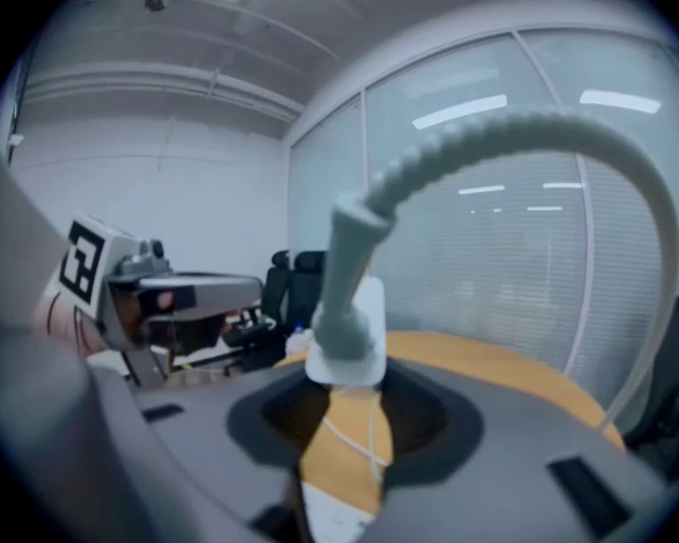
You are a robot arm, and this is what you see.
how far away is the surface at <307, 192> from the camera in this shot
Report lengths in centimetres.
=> 151.2 centimetres
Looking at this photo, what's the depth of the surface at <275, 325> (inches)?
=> 60.1 inches
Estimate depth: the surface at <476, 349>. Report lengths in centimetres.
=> 54.3 centimetres
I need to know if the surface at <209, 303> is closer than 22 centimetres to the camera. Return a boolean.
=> true
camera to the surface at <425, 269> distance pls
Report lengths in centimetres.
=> 79.9 centimetres
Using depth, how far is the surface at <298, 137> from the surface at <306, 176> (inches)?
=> 20.4 inches
